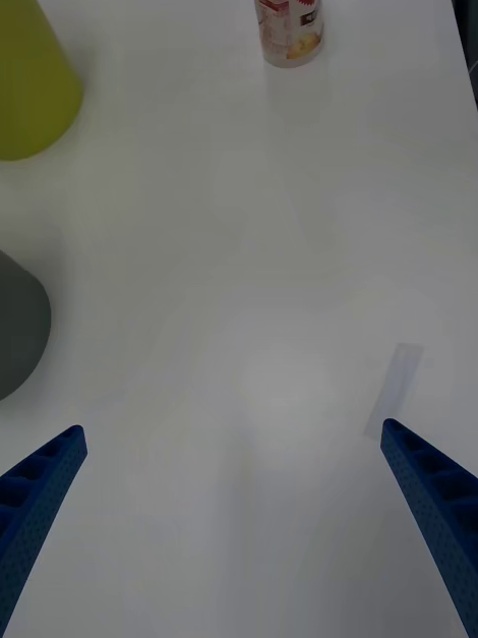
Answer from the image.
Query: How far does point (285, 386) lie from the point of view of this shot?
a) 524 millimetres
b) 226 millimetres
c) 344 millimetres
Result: c
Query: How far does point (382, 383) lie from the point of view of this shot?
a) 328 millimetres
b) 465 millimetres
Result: a
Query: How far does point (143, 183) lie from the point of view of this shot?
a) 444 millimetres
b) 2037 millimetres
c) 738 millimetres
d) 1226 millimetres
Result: a
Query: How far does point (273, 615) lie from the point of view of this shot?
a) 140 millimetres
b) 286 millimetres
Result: b
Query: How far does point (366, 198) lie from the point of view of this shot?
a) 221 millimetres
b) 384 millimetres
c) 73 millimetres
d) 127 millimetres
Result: b
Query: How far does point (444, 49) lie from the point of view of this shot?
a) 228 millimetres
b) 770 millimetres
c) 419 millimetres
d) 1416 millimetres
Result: c
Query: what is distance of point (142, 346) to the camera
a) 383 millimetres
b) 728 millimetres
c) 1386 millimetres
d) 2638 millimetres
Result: a
